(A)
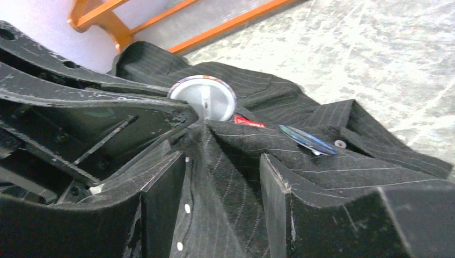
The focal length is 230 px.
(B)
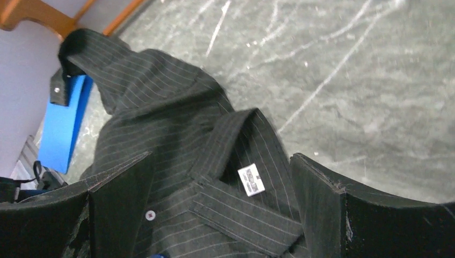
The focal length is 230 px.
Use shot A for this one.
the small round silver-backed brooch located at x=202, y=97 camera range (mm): 142
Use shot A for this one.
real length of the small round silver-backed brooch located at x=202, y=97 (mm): 39
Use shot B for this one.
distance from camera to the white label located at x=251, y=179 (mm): 268
